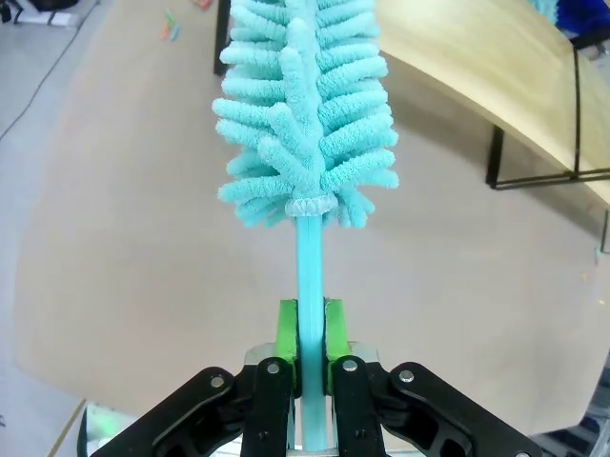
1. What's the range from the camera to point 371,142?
12 cm from the camera.
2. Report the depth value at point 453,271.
About 45 cm.
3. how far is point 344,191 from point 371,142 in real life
Around 2 cm.
